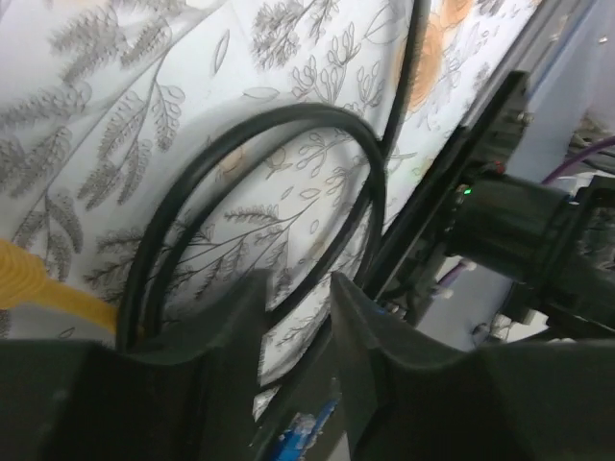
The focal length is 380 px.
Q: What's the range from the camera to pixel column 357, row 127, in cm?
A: 14.3cm
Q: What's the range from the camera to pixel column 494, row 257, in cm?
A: 23.1cm
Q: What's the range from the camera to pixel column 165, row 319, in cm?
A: 12.4cm
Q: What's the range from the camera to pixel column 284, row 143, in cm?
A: 12.7cm
